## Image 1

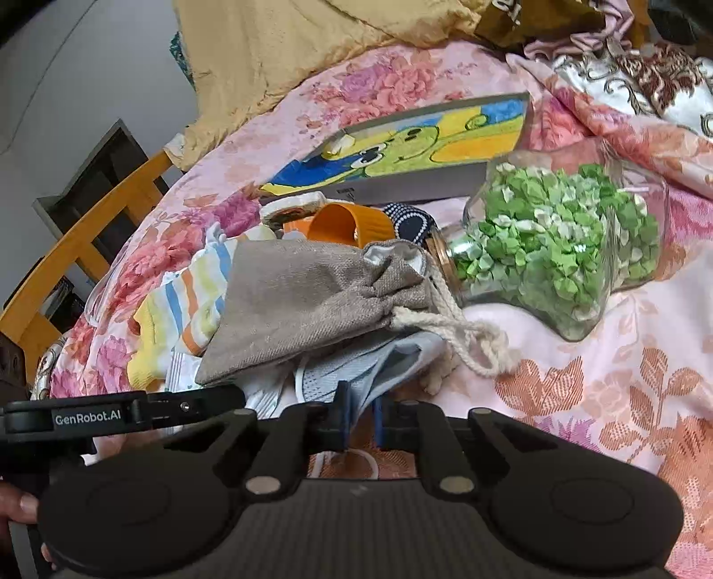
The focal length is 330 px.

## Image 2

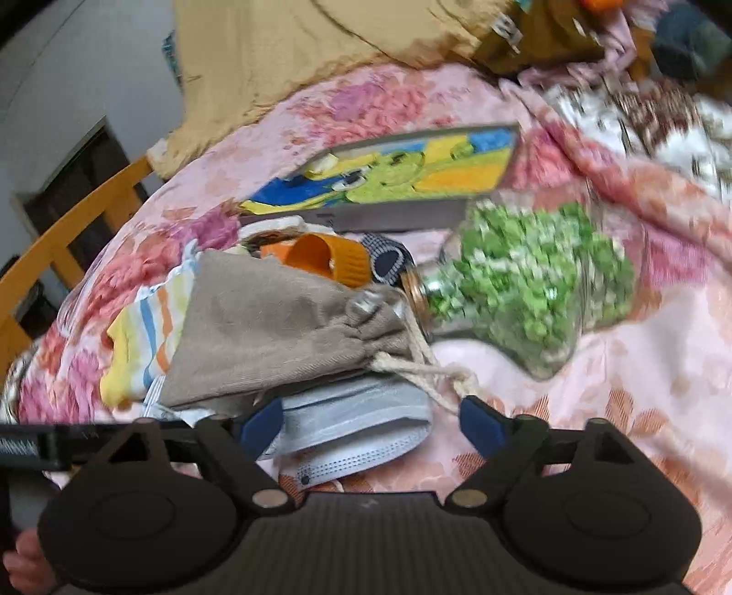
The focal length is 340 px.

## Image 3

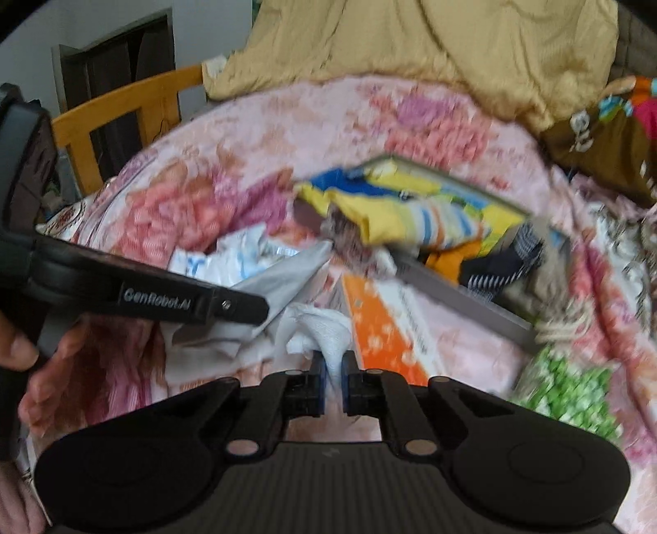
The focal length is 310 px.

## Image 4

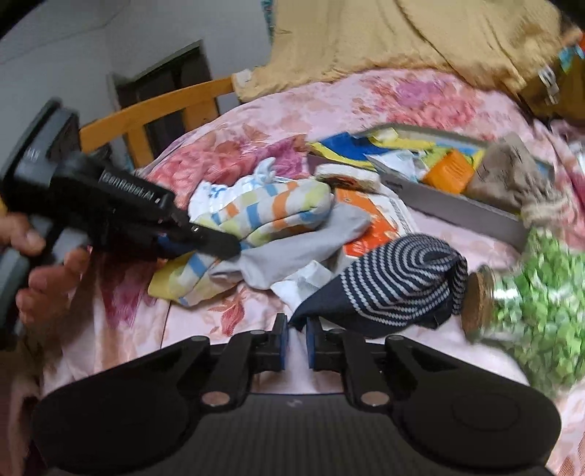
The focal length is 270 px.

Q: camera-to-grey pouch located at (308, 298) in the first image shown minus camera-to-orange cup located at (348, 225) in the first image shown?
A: approximately -1.4 inches
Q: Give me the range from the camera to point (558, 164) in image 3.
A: approximately 20.7 inches
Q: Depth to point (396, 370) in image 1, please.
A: approximately 5.4 inches
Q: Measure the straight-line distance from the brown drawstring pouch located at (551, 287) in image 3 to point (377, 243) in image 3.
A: approximately 7.0 inches
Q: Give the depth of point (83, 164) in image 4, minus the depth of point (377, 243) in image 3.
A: -6.9 inches
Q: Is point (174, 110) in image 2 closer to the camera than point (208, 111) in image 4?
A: no
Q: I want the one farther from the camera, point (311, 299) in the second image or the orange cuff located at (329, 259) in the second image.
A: the orange cuff located at (329, 259) in the second image
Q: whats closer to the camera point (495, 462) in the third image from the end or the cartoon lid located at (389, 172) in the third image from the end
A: point (495, 462) in the third image from the end
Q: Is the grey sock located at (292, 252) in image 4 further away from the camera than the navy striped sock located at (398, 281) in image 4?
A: yes
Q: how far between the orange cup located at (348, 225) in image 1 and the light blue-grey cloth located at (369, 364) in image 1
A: approximately 4.1 inches
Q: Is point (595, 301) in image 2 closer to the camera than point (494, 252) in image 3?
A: yes
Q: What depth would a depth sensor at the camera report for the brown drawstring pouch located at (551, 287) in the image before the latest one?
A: approximately 9.2 inches
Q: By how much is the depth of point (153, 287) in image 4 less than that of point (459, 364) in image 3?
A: 1.7 inches
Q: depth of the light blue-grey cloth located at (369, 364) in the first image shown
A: approximately 5.8 inches
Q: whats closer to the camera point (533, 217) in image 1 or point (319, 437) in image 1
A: point (319, 437) in image 1
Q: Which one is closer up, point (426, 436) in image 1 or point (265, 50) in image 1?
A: point (426, 436) in image 1
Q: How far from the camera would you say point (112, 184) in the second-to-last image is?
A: approximately 13.2 inches
